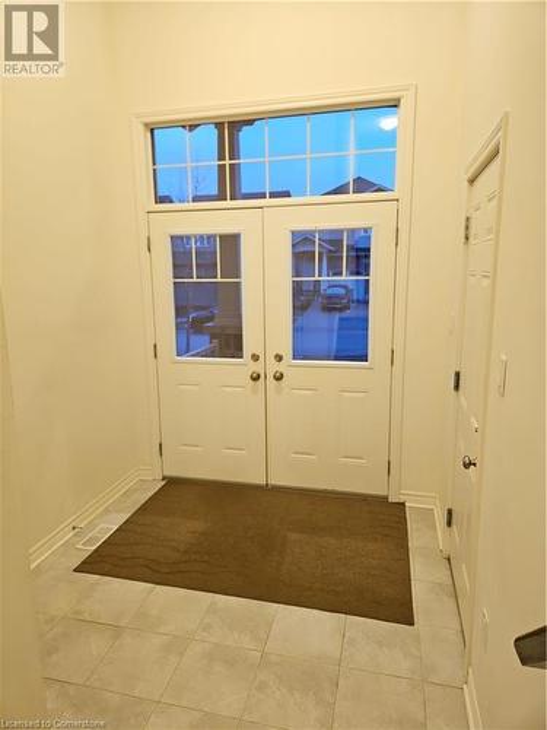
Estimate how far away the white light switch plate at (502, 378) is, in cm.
143.0
